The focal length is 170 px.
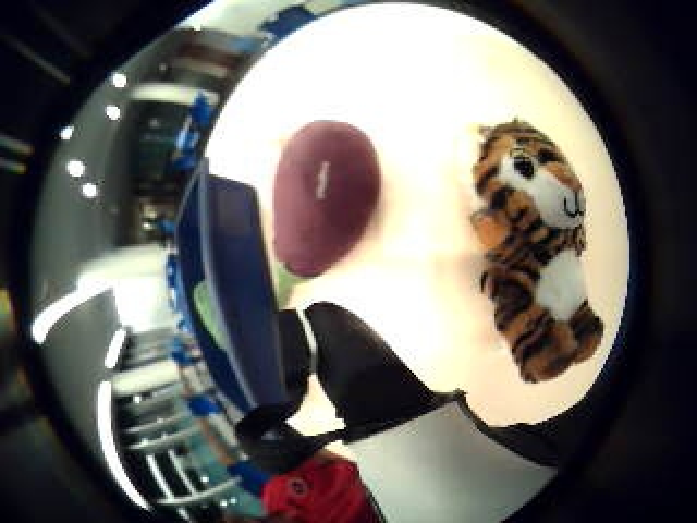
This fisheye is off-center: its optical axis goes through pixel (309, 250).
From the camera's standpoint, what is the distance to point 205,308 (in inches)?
9.54

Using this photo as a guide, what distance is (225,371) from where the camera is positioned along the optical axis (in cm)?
30.9

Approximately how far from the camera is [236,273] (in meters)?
0.190

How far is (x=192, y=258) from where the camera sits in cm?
33.9

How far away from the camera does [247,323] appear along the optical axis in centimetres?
18.4

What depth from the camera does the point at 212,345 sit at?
1.029 ft

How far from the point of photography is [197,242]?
0.354 meters

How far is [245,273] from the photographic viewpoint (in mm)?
200
